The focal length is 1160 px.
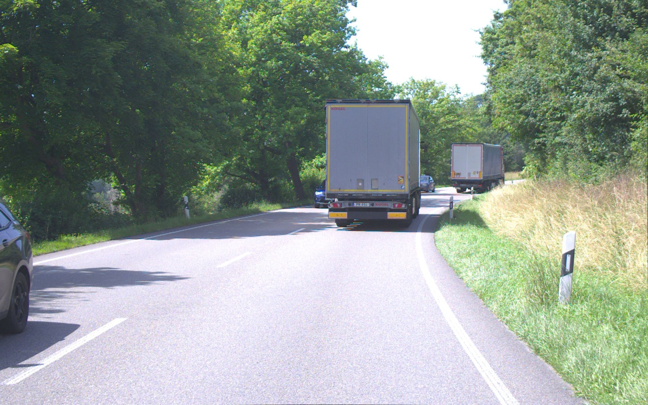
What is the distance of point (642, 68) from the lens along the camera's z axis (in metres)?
27.8

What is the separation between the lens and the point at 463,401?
26.9 feet

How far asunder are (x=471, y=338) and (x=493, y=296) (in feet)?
12.1

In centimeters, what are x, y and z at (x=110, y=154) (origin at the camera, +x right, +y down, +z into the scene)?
(-749, -155, 4090)

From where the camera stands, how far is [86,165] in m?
40.6

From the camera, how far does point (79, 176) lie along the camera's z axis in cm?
3827

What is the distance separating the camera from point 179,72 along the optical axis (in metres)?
38.7

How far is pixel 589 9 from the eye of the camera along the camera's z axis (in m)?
32.9

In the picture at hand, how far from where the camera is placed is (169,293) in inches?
625

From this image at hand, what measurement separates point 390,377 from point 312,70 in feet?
180

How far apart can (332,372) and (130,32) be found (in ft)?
89.8

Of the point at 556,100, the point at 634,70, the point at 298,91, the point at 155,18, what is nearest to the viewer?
the point at 634,70

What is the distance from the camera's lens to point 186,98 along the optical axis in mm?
46976

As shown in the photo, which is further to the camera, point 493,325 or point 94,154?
point 94,154

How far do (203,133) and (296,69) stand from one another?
29.5m

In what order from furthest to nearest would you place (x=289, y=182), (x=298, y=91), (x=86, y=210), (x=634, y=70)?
(x=289, y=182)
(x=298, y=91)
(x=86, y=210)
(x=634, y=70)

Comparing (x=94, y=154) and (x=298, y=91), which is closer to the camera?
(x=94, y=154)

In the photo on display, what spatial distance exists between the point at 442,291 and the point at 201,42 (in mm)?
28116

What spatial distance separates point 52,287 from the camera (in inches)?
489

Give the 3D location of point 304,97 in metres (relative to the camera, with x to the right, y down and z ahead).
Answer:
(-0.95, -5.37, 61.75)

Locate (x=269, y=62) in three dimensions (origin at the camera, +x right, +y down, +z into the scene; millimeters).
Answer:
(-2826, -7245, 62027)

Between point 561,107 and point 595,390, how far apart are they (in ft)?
112

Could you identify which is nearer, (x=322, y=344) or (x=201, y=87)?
(x=322, y=344)
